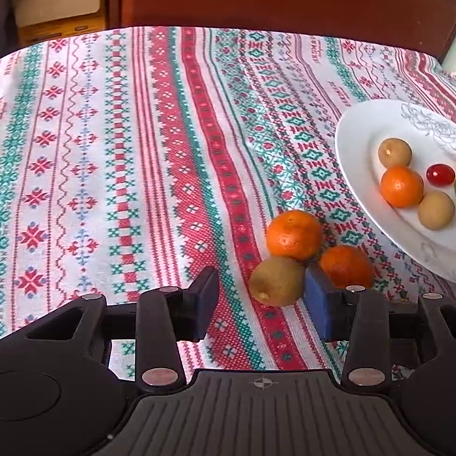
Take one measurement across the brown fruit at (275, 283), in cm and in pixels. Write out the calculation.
True size: about 2.6 cm
Edges: (274, 306), (278, 256)
Size in pixels = sqrt((278 - 274)^2 + (306 - 256)^2) = 50 px
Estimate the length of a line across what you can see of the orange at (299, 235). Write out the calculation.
True size: about 3.1 cm
Edges: (267, 229), (322, 240)
Size in pixels = sqrt((322 - 267)^2 + (240 - 229)^2) = 56 px
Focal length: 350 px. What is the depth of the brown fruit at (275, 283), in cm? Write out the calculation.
Depth = focal length * true size / size in pixels = 350 * 2.6 / 50 = 18.2 cm
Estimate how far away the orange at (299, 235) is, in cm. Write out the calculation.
Depth = focal length * true size / size in pixels = 350 * 3.1 / 56 = 19.4 cm
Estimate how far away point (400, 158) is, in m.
0.256
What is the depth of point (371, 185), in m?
0.245
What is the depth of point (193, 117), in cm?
26.8
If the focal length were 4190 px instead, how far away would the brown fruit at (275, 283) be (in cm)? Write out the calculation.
Depth = focal length * true size / size in pixels = 4190 * 2.6 / 50 = 217.9 cm
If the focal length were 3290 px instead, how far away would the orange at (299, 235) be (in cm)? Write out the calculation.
Depth = focal length * true size / size in pixels = 3290 * 3.1 / 56 = 182.1 cm
